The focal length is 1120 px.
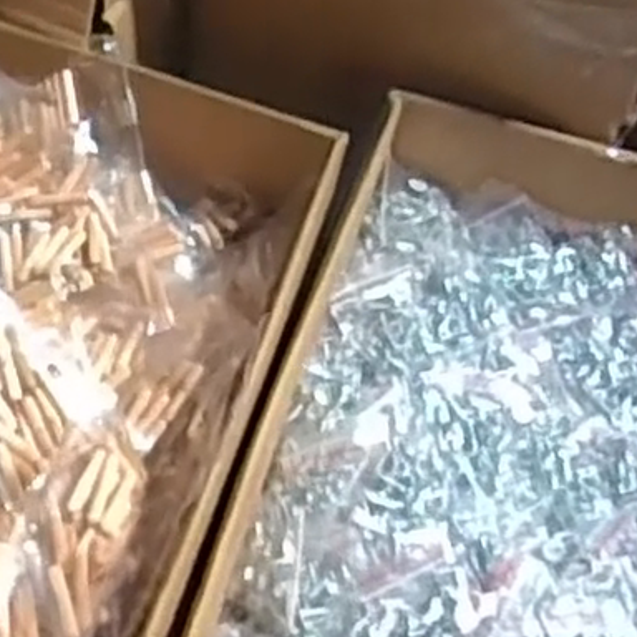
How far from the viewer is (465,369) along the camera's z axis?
55.9cm

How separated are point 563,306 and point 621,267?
0.037m

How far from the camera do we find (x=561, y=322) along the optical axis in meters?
0.600

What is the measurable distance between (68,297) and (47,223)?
0.040 meters

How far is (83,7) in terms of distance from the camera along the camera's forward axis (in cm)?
54.5

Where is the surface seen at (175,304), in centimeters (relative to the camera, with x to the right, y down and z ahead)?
(-7.3, -0.7, 56.4)

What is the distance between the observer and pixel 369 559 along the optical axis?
501 mm

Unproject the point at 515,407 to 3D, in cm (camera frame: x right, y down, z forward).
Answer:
(9.2, 4.1, 55.4)

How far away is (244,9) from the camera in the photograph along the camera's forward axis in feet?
1.987

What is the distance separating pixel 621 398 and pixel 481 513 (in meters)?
0.117

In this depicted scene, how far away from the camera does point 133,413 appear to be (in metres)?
0.513

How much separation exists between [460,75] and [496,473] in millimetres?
201

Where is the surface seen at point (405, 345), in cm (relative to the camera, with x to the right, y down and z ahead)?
(4.1, 1.2, 55.5)

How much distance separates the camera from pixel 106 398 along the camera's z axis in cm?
51.0

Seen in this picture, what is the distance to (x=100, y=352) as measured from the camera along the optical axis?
1.757 feet

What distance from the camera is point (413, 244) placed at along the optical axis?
59.1 centimetres

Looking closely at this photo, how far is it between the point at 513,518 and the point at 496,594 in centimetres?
5.0

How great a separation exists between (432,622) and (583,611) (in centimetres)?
6.8
